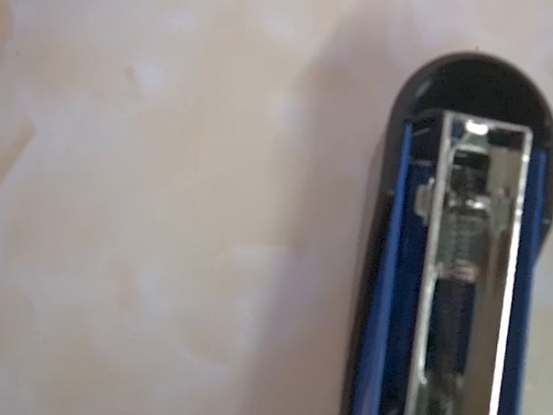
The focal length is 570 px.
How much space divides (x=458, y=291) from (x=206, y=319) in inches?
1.95

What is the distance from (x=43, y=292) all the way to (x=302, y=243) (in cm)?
4.5

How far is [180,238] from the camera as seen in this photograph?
11.1cm

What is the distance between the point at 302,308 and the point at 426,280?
0.035 m

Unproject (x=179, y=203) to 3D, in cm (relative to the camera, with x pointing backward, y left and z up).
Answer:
(-11.2, 1.6, 0.1)

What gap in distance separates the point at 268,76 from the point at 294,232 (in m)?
0.029

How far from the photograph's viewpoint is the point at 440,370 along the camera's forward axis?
0.076 meters

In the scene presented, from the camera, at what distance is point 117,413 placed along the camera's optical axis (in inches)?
4.26

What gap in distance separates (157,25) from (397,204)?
6.1 cm

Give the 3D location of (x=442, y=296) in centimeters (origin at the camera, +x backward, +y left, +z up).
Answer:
(-7.7, -2.3, -1.2)

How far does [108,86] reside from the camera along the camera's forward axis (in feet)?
0.378

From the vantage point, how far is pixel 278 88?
0.113m

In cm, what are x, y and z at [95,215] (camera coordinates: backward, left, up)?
(-11.3, 3.1, -0.1)

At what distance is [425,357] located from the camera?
77 mm

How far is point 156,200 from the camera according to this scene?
0.368 feet

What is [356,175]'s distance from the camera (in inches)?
4.32

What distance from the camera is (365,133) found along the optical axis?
0.363 ft

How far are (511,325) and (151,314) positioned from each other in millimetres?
64
